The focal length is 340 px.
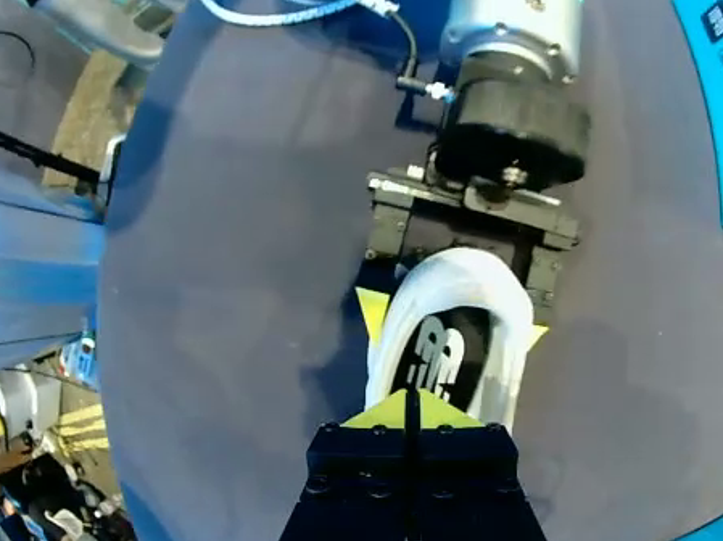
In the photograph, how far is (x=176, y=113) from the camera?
273mm

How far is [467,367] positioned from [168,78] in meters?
0.392

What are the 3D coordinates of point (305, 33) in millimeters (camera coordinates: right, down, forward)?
(-62, -221, 260)

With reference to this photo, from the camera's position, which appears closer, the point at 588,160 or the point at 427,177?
the point at 427,177

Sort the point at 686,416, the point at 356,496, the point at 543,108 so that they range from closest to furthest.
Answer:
the point at 356,496 < the point at 543,108 < the point at 686,416

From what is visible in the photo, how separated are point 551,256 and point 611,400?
6.02 inches

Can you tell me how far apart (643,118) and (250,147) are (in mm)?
364

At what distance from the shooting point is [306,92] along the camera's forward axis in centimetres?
25.6

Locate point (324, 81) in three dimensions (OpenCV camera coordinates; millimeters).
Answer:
(-36, -159, 255)

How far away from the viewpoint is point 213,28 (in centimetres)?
27.5

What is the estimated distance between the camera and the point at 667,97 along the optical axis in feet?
0.691

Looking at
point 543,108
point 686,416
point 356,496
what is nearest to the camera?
point 356,496

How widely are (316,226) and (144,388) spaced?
0.767 feet

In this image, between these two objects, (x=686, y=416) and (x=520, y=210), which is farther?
(x=686, y=416)

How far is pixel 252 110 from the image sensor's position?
0.261 m

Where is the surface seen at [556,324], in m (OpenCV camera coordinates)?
(0.146, 0.042, 0.224)

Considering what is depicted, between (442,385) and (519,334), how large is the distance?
72 mm

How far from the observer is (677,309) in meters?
0.207

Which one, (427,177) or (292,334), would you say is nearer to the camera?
(427,177)

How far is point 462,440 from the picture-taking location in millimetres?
82

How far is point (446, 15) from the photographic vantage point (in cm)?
24.4

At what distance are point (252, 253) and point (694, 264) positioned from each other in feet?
1.317

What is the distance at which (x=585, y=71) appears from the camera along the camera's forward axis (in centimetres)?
22.5
